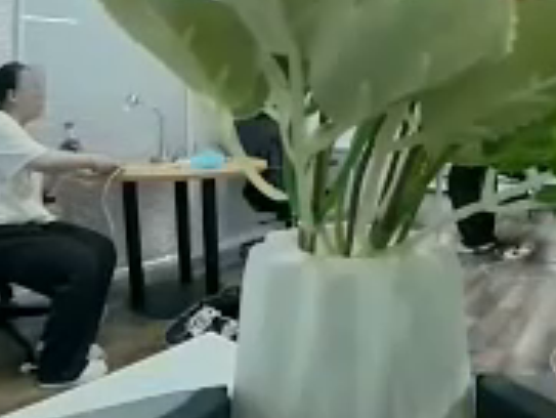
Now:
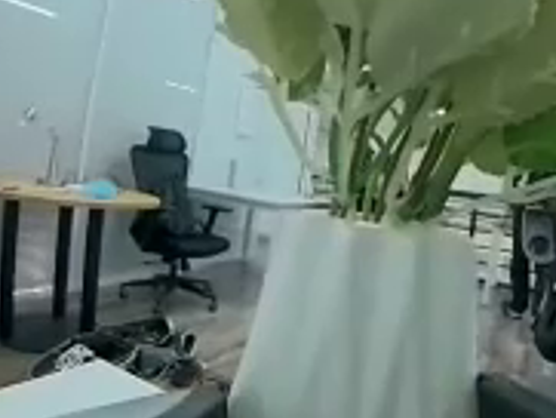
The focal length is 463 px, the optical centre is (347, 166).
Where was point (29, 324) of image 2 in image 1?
[160, 292]
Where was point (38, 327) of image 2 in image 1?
[169, 294]
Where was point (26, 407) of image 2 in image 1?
[139, 387]
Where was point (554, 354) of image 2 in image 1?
out of view
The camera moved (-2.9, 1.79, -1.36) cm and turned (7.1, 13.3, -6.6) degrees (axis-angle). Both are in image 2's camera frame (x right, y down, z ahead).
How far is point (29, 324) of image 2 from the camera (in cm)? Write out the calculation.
Same point in image 1: (160, 292)
Lens distortion: too large to triangulate
Estimated depth ≈ 215.8 cm
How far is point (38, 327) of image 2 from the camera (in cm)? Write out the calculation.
Same point in image 1: (169, 294)
Lens distortion: too large to triangulate
Estimated depth ≈ 215.6 cm
